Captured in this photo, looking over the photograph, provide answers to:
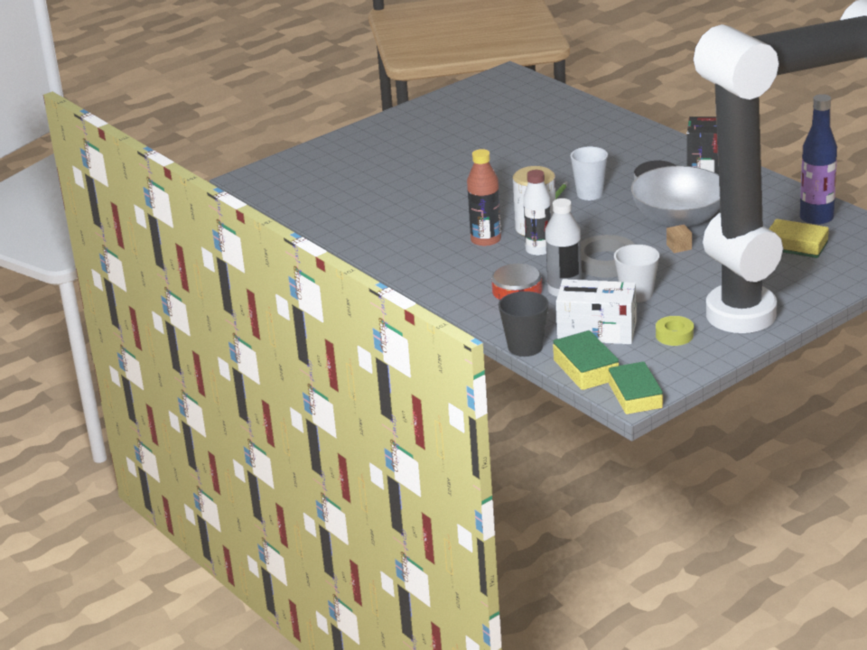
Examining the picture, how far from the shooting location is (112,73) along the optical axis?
5661 millimetres

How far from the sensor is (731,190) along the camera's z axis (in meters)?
2.932

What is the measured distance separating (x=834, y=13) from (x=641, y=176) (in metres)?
2.527

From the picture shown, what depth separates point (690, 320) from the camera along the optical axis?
3051 mm

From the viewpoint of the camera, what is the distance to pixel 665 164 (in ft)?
11.463

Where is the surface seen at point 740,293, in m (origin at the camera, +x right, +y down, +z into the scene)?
(0.493, -0.050, 3.028)

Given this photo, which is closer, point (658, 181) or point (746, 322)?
point (746, 322)

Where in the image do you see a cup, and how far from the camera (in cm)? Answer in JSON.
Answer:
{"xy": [638, 268], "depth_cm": 310.2}

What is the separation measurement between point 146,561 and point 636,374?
1190 mm

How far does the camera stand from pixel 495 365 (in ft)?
13.593

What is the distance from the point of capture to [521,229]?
11.022ft

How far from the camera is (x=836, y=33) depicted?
114.35 inches

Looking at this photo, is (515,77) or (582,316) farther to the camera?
(515,77)

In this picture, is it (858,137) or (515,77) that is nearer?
(515,77)

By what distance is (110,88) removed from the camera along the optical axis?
18.255 feet

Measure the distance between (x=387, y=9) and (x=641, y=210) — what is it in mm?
1584

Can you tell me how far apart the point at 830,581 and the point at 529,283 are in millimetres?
833

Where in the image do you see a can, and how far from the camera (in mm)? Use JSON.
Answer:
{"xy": [516, 280], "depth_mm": 3168}

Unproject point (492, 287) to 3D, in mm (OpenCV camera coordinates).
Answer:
(100, -63, 3185)
